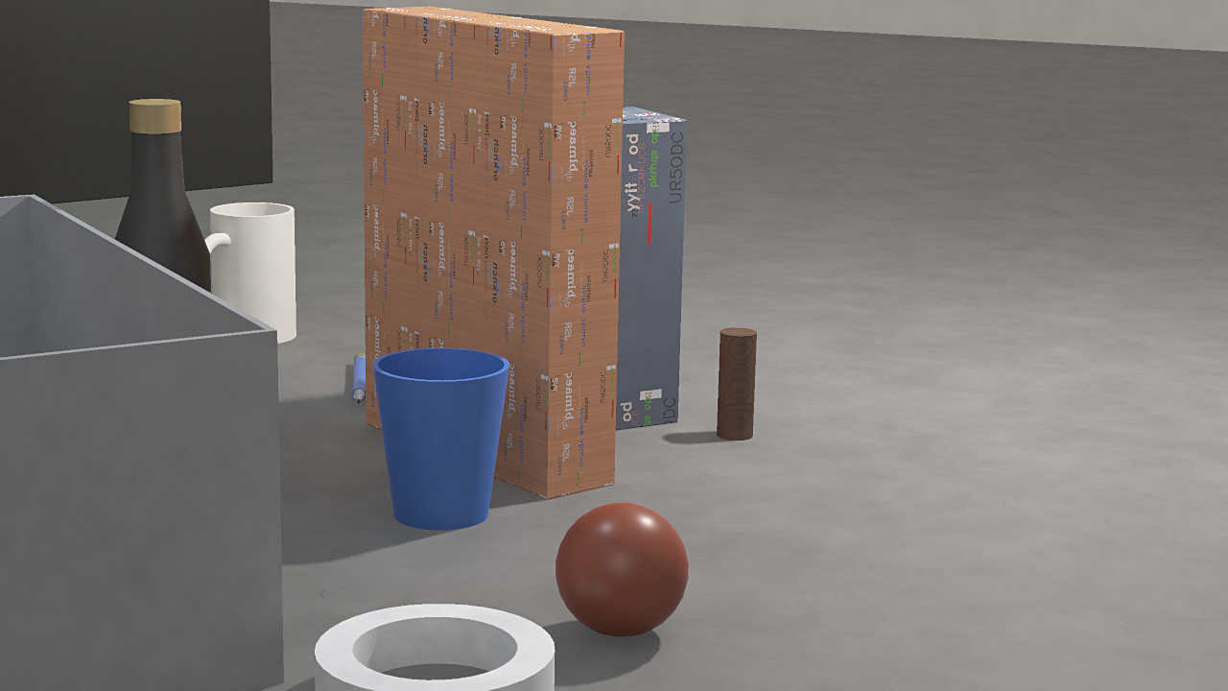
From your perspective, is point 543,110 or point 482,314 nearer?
point 543,110

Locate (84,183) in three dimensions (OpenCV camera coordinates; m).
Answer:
(-0.446, -0.136, 1.691)

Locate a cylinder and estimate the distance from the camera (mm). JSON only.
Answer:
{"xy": [736, 384], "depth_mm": 1339}

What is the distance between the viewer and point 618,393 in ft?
4.46

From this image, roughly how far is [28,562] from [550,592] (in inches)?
11.74

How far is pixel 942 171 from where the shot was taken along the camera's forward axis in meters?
2.54

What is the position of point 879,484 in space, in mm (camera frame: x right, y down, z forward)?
(167, 87, 1261)

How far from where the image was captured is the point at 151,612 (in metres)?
0.90

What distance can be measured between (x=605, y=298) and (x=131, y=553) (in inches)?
15.92

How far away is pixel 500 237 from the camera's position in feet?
3.99

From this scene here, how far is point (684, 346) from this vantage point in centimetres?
160.2

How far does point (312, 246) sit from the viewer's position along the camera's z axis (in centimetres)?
197.3

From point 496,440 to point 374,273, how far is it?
0.22 m

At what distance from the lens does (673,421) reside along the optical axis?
4.545 feet

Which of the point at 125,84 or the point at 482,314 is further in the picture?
the point at 125,84

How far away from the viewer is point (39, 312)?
123.6 cm

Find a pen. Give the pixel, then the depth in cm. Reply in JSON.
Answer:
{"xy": [359, 377], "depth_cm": 144.8}

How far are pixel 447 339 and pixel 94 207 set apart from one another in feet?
3.27

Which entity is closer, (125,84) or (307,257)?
(125,84)
